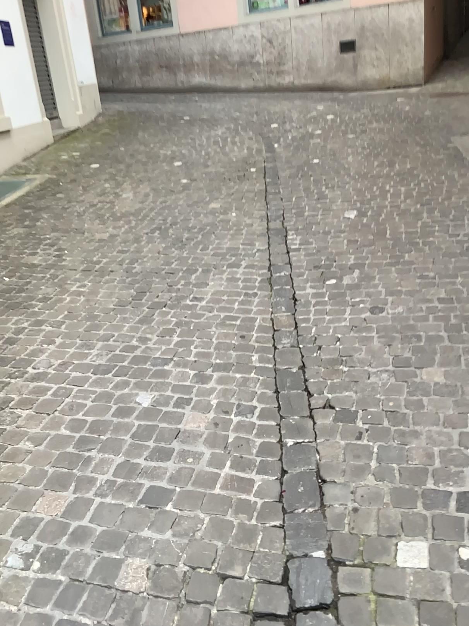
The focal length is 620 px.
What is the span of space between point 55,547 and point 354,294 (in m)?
2.05

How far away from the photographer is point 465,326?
288 centimetres

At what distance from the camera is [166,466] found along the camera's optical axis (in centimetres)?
227

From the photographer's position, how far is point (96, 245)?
4.49m

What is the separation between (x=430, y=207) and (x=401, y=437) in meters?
2.64

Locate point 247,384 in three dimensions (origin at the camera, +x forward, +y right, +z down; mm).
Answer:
(2701, 57, 314)

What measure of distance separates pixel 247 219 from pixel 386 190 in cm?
118

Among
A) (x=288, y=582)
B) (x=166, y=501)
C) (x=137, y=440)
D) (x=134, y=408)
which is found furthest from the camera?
(x=134, y=408)

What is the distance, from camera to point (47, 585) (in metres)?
1.83

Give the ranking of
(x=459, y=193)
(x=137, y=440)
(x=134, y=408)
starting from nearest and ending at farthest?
(x=137, y=440) < (x=134, y=408) < (x=459, y=193)

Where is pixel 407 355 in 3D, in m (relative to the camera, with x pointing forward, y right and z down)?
(2.75, 0.77, 0.19)

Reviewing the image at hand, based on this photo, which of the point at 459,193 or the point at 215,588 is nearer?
the point at 215,588

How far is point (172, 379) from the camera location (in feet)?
9.12

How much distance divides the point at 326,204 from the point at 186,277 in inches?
61.7

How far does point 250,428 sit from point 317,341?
717mm

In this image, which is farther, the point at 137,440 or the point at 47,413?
the point at 47,413

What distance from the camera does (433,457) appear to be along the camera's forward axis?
2131mm

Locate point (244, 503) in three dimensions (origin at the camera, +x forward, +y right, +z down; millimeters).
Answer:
(2071, 34, 638)

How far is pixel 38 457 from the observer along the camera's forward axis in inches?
92.6

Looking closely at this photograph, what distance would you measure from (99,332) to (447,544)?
2.03m

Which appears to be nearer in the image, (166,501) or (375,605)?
(375,605)

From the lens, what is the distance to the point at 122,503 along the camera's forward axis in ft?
6.92

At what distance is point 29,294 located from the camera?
374cm
